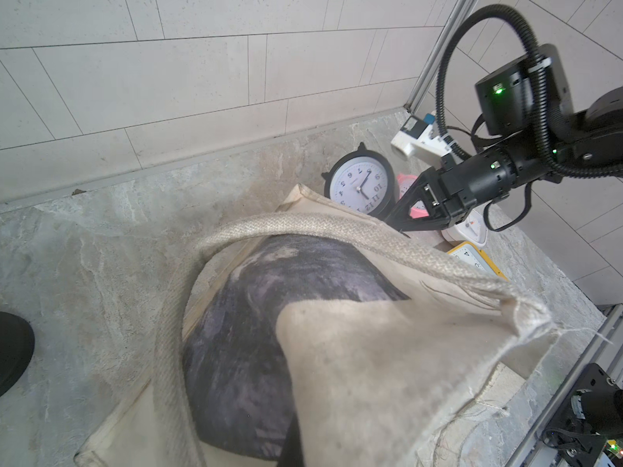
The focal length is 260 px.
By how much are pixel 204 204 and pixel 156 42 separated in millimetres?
235

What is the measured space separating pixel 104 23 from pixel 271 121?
0.305 meters

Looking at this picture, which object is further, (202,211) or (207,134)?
(207,134)

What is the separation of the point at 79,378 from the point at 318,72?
24.99 inches

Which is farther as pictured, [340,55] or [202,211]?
[340,55]

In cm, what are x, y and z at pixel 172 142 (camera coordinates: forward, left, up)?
(52.5, 27.1, 16.5)

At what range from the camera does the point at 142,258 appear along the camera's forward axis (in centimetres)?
42.3

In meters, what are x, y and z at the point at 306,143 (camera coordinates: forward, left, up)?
(0.634, 0.012, 0.200)

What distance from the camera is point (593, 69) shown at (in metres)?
0.504

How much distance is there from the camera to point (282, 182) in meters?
0.559

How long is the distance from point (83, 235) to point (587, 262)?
1034 millimetres

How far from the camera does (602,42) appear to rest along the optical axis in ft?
1.590

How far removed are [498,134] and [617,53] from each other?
46.4cm

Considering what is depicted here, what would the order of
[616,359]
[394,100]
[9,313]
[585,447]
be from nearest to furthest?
[9,313] < [585,447] < [616,359] < [394,100]

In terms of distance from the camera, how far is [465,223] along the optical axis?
560mm

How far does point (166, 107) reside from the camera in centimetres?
47.3

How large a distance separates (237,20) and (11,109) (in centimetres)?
33.8

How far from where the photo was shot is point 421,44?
0.669 meters

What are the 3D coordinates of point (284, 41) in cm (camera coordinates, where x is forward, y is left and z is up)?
(49.3, 4.8, 33.0)

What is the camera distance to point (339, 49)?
0.563 metres

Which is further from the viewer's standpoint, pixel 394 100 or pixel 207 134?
pixel 394 100

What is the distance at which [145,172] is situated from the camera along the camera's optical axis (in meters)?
0.504

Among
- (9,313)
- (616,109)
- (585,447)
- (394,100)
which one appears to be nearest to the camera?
(616,109)
